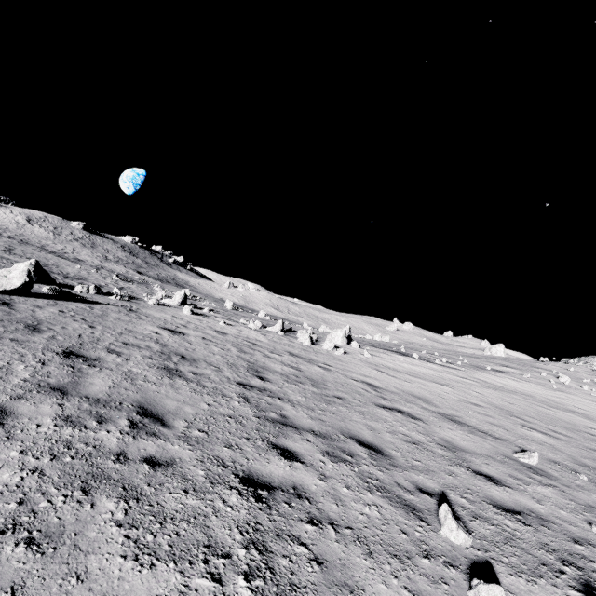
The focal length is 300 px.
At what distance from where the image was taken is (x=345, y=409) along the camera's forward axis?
7.89 meters

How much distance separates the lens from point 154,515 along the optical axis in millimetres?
3021

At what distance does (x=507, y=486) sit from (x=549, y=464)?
291 cm

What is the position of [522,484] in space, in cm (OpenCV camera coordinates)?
(443, 368, 587)

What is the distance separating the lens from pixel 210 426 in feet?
17.1

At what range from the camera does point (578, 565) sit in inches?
152

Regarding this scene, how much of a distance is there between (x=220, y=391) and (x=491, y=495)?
5.62m

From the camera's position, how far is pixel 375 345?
81.5 feet

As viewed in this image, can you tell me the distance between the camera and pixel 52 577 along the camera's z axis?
222 centimetres

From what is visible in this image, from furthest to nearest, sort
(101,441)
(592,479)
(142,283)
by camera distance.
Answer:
(142,283) → (592,479) → (101,441)

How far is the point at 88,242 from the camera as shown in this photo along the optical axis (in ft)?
245

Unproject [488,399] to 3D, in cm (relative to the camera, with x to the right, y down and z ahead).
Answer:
(859, 456, 1344)

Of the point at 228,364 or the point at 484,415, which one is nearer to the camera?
the point at 228,364

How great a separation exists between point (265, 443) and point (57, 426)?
3.02m

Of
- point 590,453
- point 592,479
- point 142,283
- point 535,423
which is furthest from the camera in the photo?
point 142,283

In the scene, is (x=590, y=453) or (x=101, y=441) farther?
(x=590, y=453)

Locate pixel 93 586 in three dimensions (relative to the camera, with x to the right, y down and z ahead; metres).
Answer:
(-1.54, 2.16, 2.24)

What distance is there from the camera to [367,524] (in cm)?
366

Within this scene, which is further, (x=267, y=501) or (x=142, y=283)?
(x=142, y=283)

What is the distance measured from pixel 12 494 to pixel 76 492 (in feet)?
1.69

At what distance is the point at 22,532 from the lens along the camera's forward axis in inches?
99.0

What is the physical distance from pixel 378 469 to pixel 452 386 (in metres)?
11.0

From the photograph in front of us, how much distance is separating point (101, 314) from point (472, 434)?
14374 millimetres
